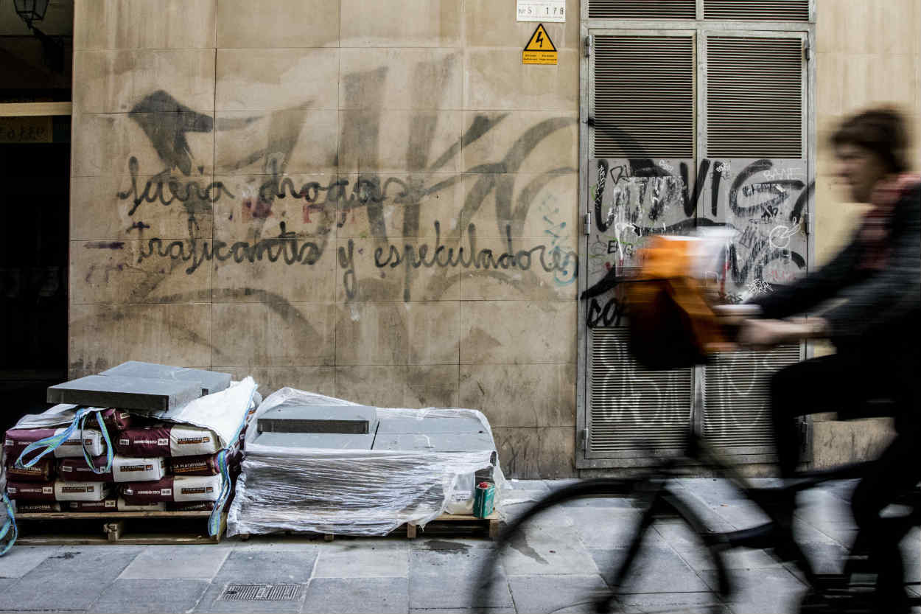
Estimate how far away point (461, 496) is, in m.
4.828
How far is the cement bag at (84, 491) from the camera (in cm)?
464.5
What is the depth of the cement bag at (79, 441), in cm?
458.2
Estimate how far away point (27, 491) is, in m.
4.633
